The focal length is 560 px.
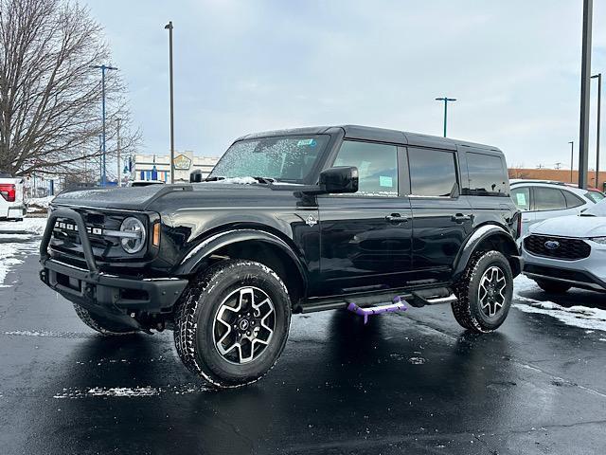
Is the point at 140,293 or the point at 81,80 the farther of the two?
the point at 81,80

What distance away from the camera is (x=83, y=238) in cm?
382

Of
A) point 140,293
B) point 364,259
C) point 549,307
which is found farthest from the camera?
point 549,307

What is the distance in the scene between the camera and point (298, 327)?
19.0 ft

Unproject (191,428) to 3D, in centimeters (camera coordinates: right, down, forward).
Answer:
(-63, 114, 317)

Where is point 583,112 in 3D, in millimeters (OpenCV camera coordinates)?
(5790, -2373, 11523)

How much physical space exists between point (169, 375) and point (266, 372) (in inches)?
28.4

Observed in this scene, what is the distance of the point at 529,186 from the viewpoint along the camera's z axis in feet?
34.2

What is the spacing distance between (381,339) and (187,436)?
2671mm

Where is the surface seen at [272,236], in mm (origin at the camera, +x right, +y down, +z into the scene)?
(-221, 65, 4012)

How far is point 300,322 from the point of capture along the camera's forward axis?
6008 millimetres

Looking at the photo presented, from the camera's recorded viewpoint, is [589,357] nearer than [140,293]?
No

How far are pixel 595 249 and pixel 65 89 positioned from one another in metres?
22.9

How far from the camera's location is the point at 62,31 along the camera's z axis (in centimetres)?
2392

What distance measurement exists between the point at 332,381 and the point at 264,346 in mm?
580

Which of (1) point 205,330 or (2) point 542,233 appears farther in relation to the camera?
(2) point 542,233

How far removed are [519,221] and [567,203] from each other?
501 cm

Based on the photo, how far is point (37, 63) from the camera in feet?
77.2

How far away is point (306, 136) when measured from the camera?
484 cm

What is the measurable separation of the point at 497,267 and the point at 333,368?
7.67ft

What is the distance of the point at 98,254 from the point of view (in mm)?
3768

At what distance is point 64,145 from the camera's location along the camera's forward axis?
81.0 ft

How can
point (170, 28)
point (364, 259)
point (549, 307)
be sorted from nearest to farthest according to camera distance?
1. point (364, 259)
2. point (549, 307)
3. point (170, 28)
